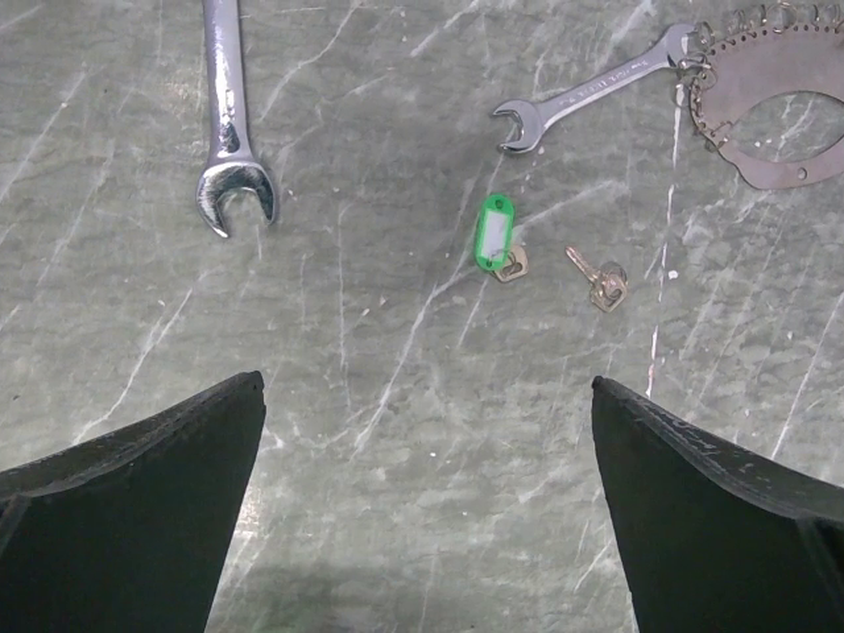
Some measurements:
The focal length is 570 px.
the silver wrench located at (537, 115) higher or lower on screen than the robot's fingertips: Higher.
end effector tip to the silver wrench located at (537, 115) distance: 0.276 metres.
